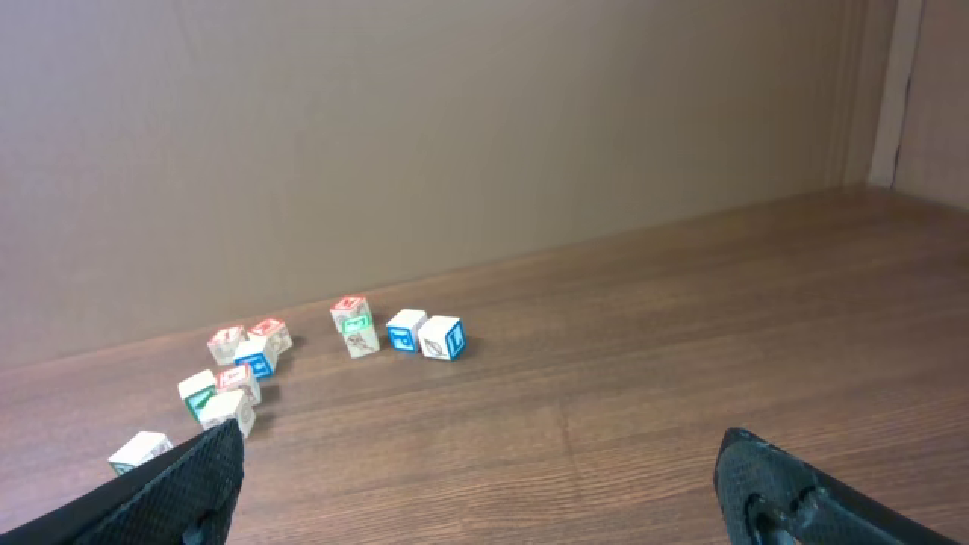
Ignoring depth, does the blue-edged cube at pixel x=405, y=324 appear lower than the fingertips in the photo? nope
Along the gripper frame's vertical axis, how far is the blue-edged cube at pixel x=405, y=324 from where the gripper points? down: 17.5 cm
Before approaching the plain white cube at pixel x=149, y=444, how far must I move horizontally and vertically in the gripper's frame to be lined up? left: 26.3 cm and down: 21.3 cm
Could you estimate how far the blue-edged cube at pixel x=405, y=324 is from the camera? 47.9 cm
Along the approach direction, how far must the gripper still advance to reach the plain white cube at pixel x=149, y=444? 21.9 cm
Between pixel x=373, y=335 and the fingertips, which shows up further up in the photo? pixel x=373, y=335
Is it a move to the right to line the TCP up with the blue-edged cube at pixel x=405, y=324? nope
